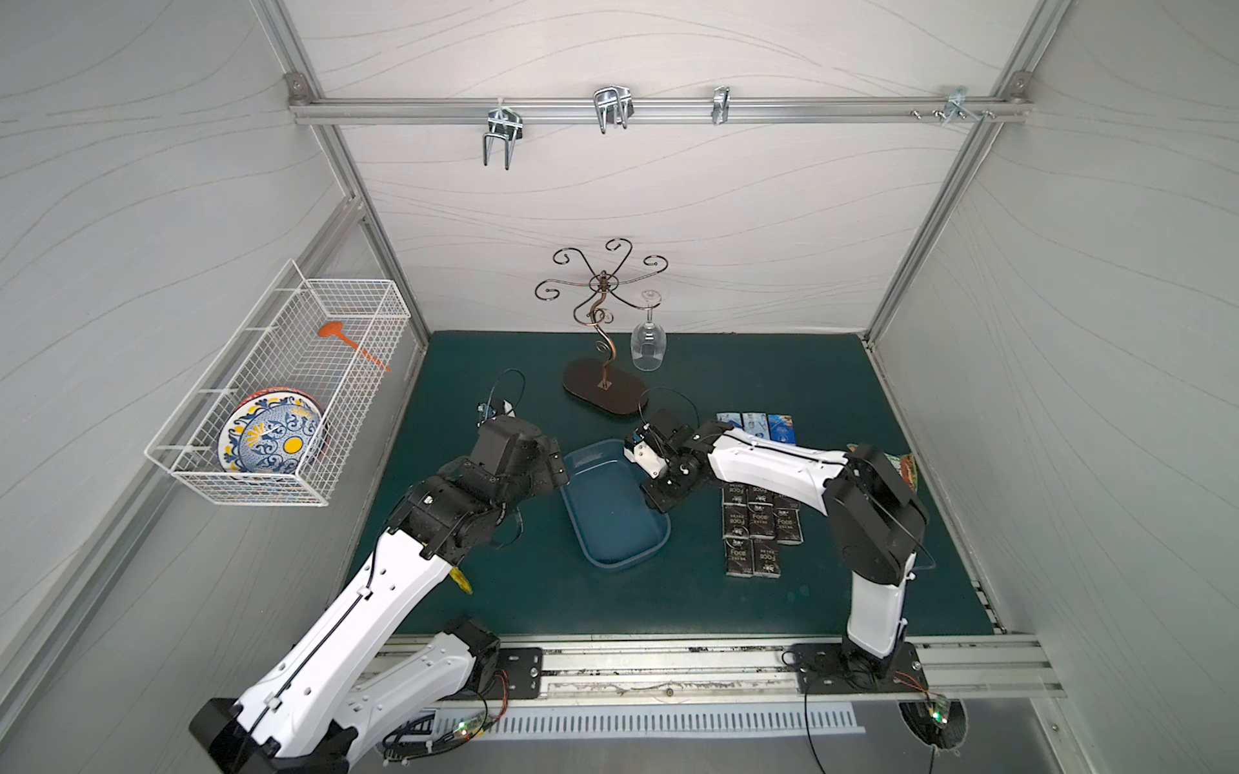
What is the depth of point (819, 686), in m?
0.74
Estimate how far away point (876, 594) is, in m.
0.56
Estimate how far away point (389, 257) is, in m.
1.05
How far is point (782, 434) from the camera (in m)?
1.01
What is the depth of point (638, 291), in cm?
83.9
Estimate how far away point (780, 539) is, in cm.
87.7
